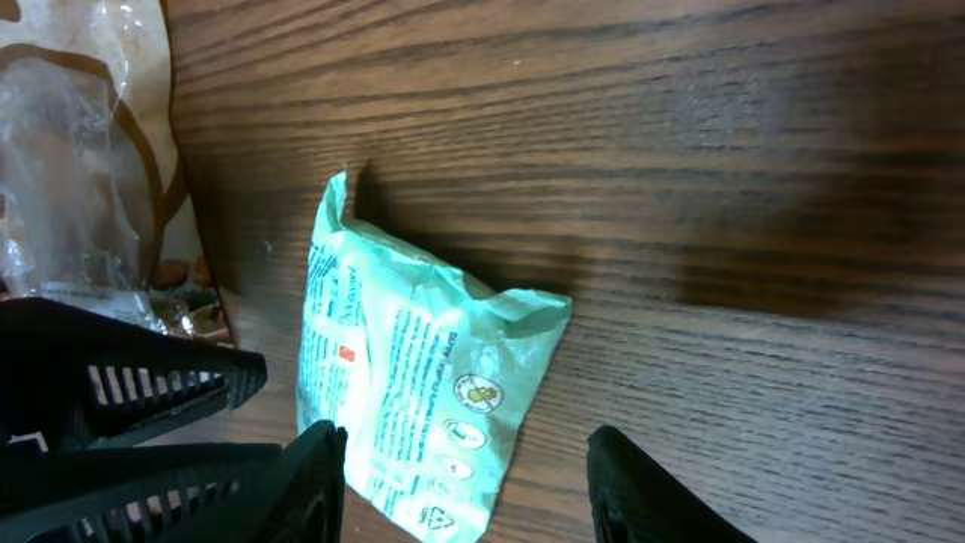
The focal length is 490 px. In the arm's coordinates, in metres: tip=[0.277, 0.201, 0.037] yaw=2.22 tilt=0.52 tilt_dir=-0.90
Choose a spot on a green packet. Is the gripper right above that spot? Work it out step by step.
Green packet: pixel (427, 346)
Spot straight below the gripper: (541, 366)
Error right in the picture ≈ -0.027 m
Error up in the picture ≈ 0.002 m
Picture right, in the arm's axes = (cos(yaw), sin(yaw)) = (cos(2.22), sin(2.22)) = (-0.605, 0.797)
Picture up, in the arm's axes = (-sin(yaw), cos(yaw)) = (-0.797, -0.605)
Move = error right · picture right + error up · picture up = -0.027 · (-0.605, 0.797) + 0.002 · (-0.797, -0.605) = (0.015, -0.023) m
Goal = tip + move = (0.277, 0.201) + (0.015, -0.023) = (0.292, 0.178) m
Length of the move = √(0.015² + (-0.023)²) = 0.027 m
Lined up (within 0.02 m)? 0.027 ≥ 0.02, so no
